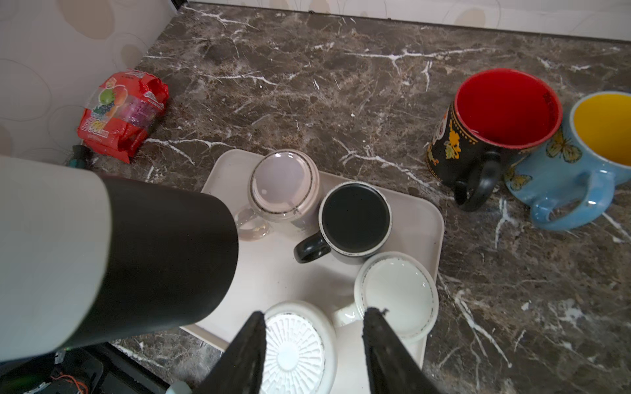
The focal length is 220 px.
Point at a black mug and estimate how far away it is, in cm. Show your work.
Pixel: (356, 212)
Endpoints: (318, 214), (378, 249)
Span in the image = sqrt((378 - 318)^2 + (249 - 214)^2) = 69 px
Actual span: about 7.0 cm
Distance from the camera = focal length * actual span / span in the image = 220 * 7.0 / 69 = 22.3 cm
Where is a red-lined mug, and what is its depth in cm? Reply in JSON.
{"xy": [504, 112], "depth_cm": 29.1}
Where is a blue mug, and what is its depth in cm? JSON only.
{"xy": [577, 167], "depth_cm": 22.6}
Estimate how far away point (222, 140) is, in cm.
43.0
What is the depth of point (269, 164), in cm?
25.4
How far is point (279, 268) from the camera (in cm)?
32.7
